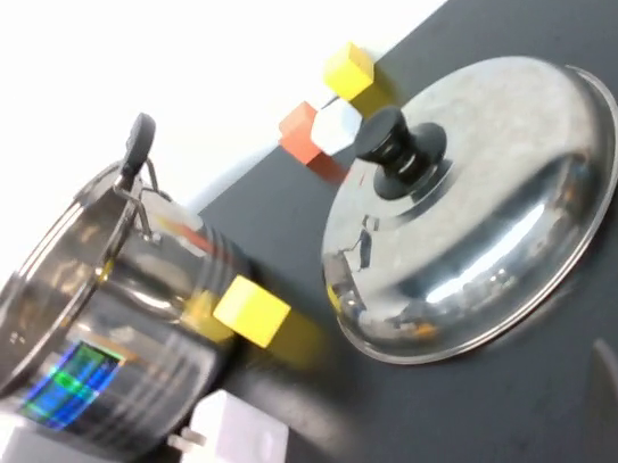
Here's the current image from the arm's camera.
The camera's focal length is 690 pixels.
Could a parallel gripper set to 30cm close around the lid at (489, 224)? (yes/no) Yes.
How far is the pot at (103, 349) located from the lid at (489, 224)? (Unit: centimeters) 28.3
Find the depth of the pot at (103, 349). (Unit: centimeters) 47.9
